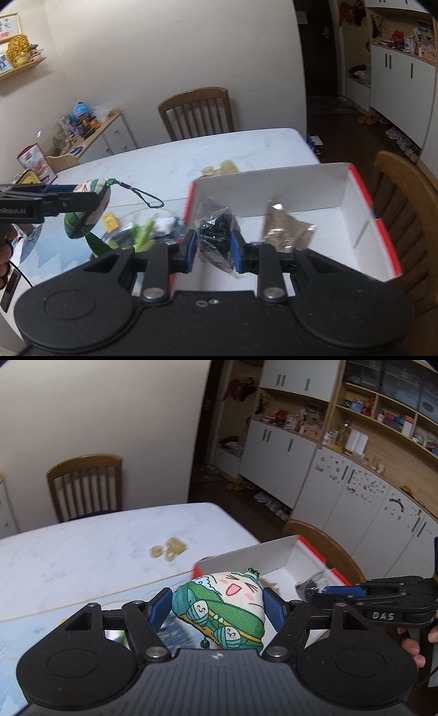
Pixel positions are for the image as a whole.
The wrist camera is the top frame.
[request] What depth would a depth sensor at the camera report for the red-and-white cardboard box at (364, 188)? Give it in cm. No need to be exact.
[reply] 24 centimetres
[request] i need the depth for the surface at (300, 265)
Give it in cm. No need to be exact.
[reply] 8 centimetres
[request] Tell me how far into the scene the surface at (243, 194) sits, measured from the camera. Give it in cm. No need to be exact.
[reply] 36 centimetres
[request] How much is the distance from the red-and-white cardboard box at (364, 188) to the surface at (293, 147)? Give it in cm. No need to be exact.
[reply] 31 centimetres
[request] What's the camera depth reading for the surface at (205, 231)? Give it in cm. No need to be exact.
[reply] 14 centimetres
